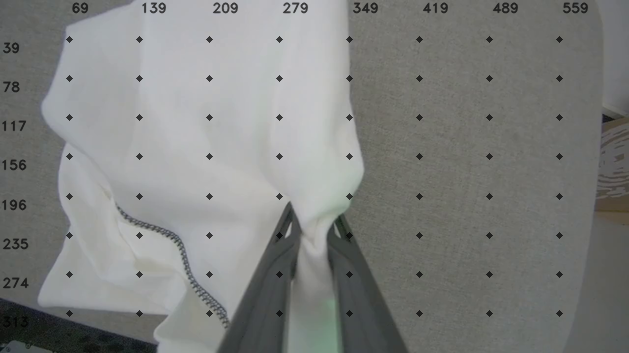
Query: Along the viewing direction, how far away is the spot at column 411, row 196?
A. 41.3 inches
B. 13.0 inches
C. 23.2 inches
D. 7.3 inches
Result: D. 7.3 inches
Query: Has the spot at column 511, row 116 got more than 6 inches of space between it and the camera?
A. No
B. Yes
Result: B. Yes
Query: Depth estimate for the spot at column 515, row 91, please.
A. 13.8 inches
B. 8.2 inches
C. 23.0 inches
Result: B. 8.2 inches
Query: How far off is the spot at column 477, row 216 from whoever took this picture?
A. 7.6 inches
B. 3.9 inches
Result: A. 7.6 inches
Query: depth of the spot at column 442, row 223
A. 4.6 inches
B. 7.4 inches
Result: B. 7.4 inches
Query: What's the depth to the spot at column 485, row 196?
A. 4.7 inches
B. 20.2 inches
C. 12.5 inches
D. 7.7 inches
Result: D. 7.7 inches
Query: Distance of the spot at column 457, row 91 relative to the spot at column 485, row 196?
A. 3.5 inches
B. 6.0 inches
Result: A. 3.5 inches
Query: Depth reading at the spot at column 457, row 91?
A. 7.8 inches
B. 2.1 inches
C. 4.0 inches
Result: A. 7.8 inches
